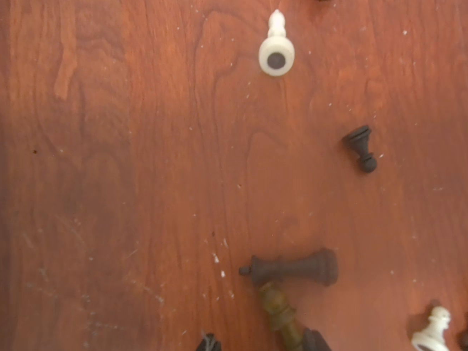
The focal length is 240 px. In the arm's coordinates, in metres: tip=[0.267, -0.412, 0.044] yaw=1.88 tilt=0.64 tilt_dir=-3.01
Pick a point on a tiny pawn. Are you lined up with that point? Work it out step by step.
Tiny pawn: pixel (426, 339)
Spot straight below the gripper: (257, 315)
Gap right in the image ~ 0.092 m
Gap up in the image ~ -0.014 m
Image right, in the arm's axes = (cos(yaw), sin(yaw)) = (cos(1.88), sin(1.88)) = (-0.304, 0.953)
Image up, in the arm's axes = (-sin(yaw), cos(yaw)) = (-0.953, -0.304)
Move = gap right * image right + gap up * image up = 0.092 * (-0.304, 0.953) + (-0.014) * (-0.953, -0.304) = (-0.015, 0.092) m
Target = tip + move = (0.267, -0.412) + (-0.015, 0.092) = (0.252, -0.320) m
Distance to move = sqrt((-0.015)**2 + 0.092**2) = 0.093 m
Lined up (within 0.02 m)? 0.093 >= 0.02, so no
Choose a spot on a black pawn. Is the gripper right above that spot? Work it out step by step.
Black pawn: pixel (355, 140)
Spot straight below the gripper: (257, 315)
Gap right in the image ~ 0.059 m
Gap up in the image ~ 0.092 m
Image right, in the arm's axes = (cos(yaw), sin(yaw)) = (cos(1.88), sin(1.88)) = (-0.304, 0.953)
Image up, in the arm's axes = (-sin(yaw), cos(yaw)) = (-0.953, -0.304)
Move = gap right * image right + gap up * image up = 0.059 * (-0.304, 0.953) + 0.092 * (-0.953, -0.304) = (-0.106, 0.028) m
Target = tip + move = (0.267, -0.412) + (-0.106, 0.028) = (0.161, -0.384) m
Distance to move = sqrt((-0.106)**2 + 0.028**2) = 0.110 m
Lined up (within 0.02 m)? 0.110 >= 0.02, so no
